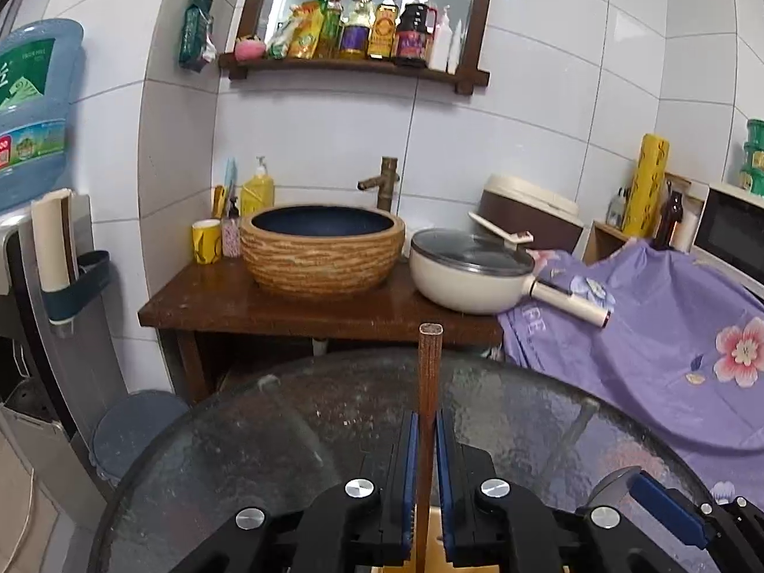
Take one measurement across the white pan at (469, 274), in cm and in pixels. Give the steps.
Physical size ≈ 41.1 cm
Edges: (409, 259), (596, 304)
Apparent size = √((596 − 409)² + (304 − 259)²) = 192 px
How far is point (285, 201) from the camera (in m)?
0.956
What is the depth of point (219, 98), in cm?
75.0
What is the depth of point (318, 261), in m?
0.634
